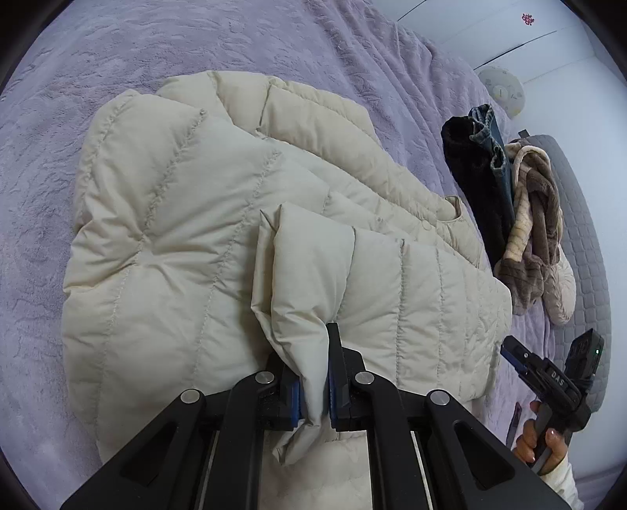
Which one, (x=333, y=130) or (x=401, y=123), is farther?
(x=401, y=123)

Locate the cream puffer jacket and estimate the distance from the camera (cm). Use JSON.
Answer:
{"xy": [187, 251], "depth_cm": 9.1}

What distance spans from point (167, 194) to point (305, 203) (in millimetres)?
66

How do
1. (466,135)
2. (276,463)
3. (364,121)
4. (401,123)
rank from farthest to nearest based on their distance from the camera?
(466,135), (401,123), (364,121), (276,463)

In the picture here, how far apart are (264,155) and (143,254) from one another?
0.234 feet

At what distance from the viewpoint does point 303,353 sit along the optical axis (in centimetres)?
8.5

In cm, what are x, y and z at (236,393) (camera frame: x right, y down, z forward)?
(-2.5, 4.0, 6.7)

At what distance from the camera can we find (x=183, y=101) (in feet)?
0.277

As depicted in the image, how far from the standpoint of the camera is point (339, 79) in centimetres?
23.4

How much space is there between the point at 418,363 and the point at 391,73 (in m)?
0.524

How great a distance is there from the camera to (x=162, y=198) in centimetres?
8.1

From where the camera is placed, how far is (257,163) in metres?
0.103

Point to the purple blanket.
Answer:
[274, 43]

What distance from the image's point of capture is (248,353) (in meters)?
0.099

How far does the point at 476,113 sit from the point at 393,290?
48.8cm

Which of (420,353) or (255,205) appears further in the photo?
(420,353)

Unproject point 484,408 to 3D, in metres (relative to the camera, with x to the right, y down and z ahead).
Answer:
(0.292, 0.241, 0.285)

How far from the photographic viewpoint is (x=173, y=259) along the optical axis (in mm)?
88

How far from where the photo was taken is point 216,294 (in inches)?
3.81
